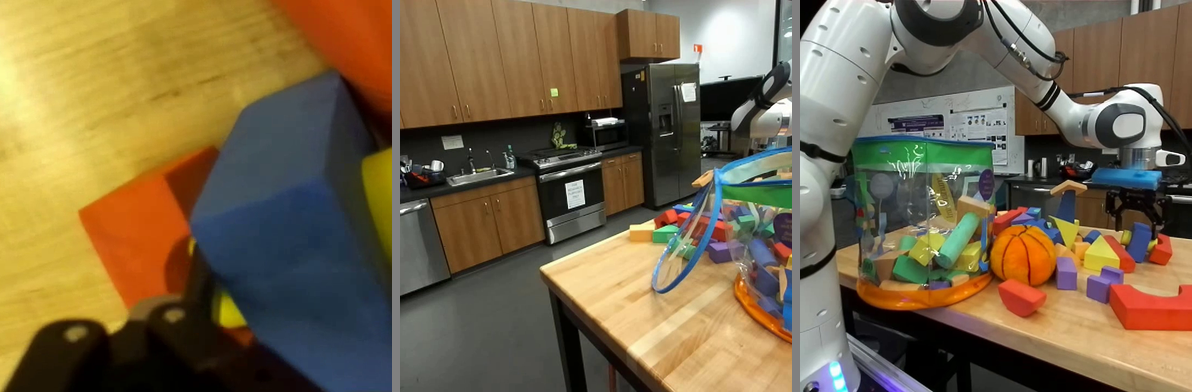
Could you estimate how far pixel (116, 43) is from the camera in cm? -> I'd say 19.9 centimetres.
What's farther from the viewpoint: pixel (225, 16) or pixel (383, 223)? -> Pixel (225, 16) is further.
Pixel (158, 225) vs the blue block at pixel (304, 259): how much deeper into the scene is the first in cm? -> Around 4.6 centimetres, I think.
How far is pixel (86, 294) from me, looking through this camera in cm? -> Around 25.1 centimetres.
